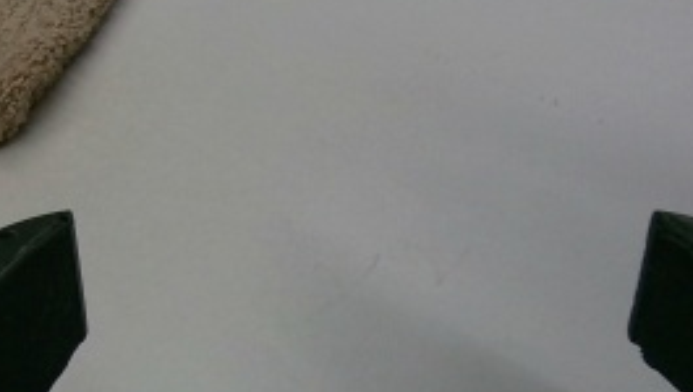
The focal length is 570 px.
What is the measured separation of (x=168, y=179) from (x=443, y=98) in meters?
0.10

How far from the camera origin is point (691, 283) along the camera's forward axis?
0.274ft

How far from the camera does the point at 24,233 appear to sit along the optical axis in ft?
0.26

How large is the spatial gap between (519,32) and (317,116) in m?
0.08

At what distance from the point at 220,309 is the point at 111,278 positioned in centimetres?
4.1

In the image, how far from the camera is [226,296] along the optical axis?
6.43 inches

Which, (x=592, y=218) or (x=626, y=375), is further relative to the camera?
(x=592, y=218)

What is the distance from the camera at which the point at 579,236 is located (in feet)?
0.52

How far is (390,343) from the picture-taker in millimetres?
147

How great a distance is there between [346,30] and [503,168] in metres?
0.09

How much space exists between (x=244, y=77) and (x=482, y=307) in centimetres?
13.1

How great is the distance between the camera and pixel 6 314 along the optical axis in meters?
0.07

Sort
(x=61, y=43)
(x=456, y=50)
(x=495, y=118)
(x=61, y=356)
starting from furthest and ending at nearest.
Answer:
(x=61, y=43) > (x=456, y=50) > (x=495, y=118) > (x=61, y=356)

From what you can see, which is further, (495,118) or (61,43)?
(61,43)

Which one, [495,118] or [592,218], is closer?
[592,218]

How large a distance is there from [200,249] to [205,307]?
21 mm

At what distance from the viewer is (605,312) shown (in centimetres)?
14.4

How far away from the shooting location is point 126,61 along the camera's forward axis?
246 millimetres

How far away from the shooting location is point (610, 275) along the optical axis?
150mm

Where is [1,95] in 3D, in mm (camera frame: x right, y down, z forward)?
(-138, -40, 216)

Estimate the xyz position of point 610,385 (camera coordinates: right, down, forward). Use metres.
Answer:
(0.059, 0.043, 0.133)

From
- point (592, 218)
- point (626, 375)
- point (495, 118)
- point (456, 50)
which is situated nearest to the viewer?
point (626, 375)

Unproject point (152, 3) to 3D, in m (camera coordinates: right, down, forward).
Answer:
(-0.096, -0.095, 0.273)
